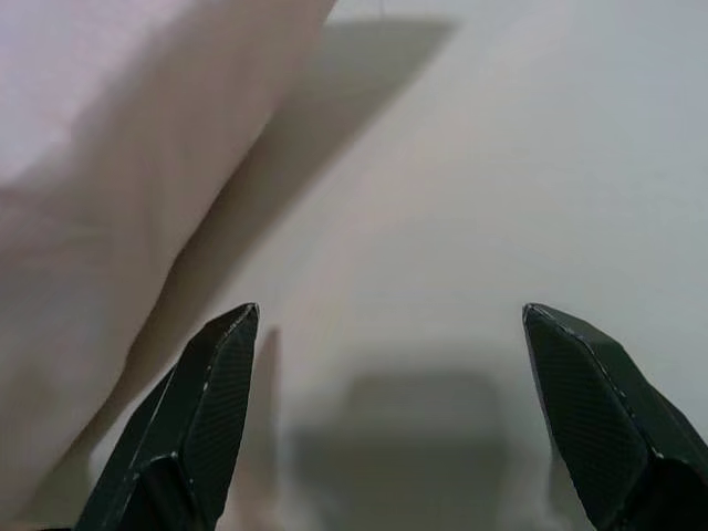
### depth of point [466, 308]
11.8 cm.

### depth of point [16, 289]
7.5 cm.

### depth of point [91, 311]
9.2 cm.

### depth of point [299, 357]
12.5 cm.

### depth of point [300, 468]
11.3 cm.

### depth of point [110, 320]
9.9 cm.

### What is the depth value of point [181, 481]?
6.6 cm.

